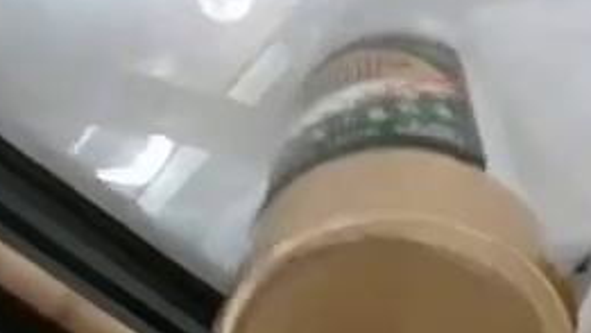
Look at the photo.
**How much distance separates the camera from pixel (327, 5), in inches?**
8.3 inches or so.

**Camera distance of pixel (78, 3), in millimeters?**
Depth: 218 millimeters.

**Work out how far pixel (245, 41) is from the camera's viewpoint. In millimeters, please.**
It's about 218 millimeters away.

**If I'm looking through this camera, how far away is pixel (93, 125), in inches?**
Somewhere near 9.2 inches.

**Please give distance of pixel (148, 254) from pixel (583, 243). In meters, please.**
Around 0.145 meters.

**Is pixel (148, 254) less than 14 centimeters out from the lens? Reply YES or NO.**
NO

